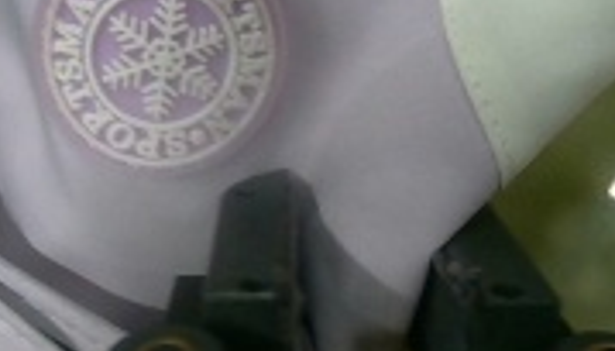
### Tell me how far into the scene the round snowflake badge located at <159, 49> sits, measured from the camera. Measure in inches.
Somewhere near 3.5 inches.

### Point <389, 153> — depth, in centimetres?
Estimated at 8.8 centimetres.

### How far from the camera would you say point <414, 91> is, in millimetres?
The camera is 86 millimetres from point <414, 91>.

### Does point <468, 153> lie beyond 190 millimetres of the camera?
Nope.

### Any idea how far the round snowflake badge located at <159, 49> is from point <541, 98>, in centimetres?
Around 4.4 centimetres, point to point.

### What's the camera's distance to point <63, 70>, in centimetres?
The depth is 8.8 centimetres.

